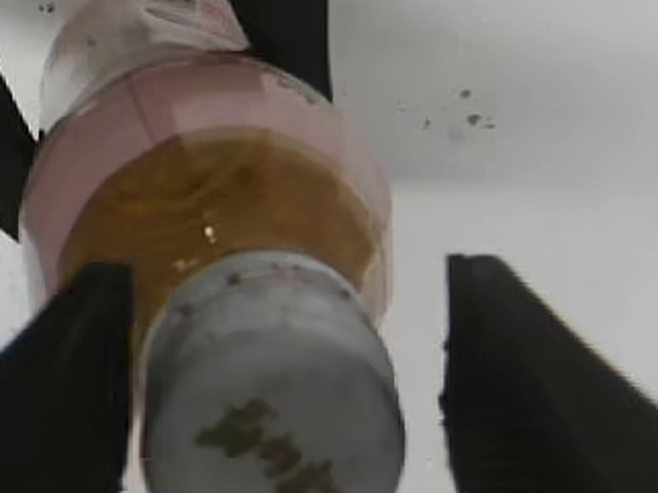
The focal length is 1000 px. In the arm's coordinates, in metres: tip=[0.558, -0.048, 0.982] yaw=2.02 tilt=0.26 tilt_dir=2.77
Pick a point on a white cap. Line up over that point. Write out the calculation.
White cap: pixel (274, 428)
Where the gripper would land: (296, 335)
Gap right in the picture ≈ -0.005 m
Gap up in the picture ≈ -0.004 m
Picture right, in the arm's axes = (cos(yaw), sin(yaw)) = (cos(2.02), sin(2.02)) = (-0.434, 0.901)
Picture up, in the arm's axes = (-sin(yaw), cos(yaw)) = (-0.901, -0.434)
Move = gap right × picture right + gap up × picture up = -0.005 × (-0.434, 0.901) + (-0.004) × (-0.901, -0.434) = (0.006, -0.003) m
New position = tip + move = (0.558, -0.048) + (0.006, -0.003) = (0.564, -0.051) m
Distance to move = √(0.006² + (-0.003)²) = 0.007 m
Lined up before moving (within 0.02 m)? 0.007 < 0.02, so yes
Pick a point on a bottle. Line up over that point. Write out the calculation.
Bottle: pixel (193, 164)
Where the gripper would land: (296, 335)
Gap right in the picture ≈ -0.009 m
Gap up in the picture ≈ 0.013 m
Picture right, in the arm's axes = (cos(yaw), sin(yaw)) = (cos(2.02), sin(2.02)) = (-0.434, 0.901)
Picture up, in the arm's axes = (-sin(yaw), cos(yaw)) = (-0.901, -0.434)
Move = gap right × picture right + gap up × picture up = -0.009 × (-0.434, 0.901) + 0.013 × (-0.901, -0.434) = (-0.008, -0.014) m
New position = tip + move = (0.558, -0.048) + (-0.008, -0.014) = (0.550, -0.062) m
Distance to move = √((-0.008)² + (-0.014)²) = 0.016 m
Lined up before moving (within 0.02 m)? 0.016 < 0.02, so yes
